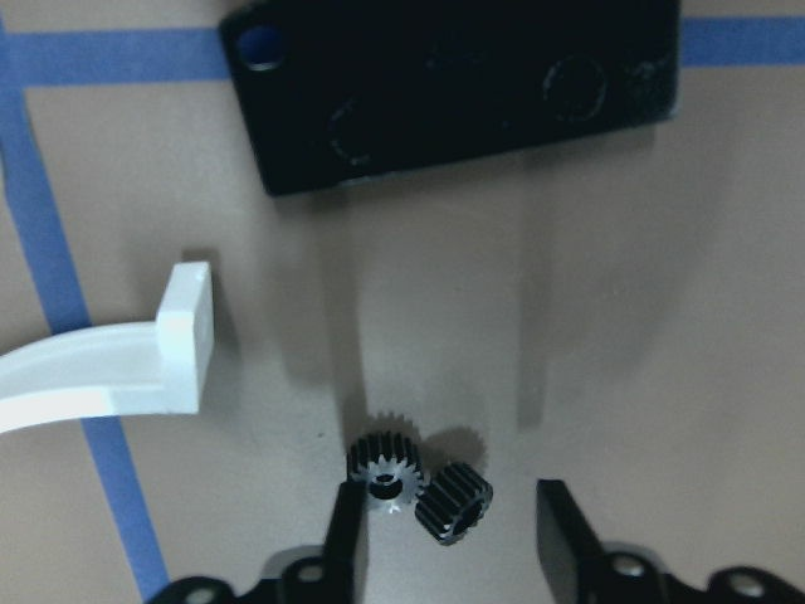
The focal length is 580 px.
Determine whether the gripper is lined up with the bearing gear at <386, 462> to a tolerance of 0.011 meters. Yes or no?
no
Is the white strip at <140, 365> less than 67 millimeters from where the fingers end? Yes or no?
no
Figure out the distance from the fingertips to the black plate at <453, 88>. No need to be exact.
11 centimeters
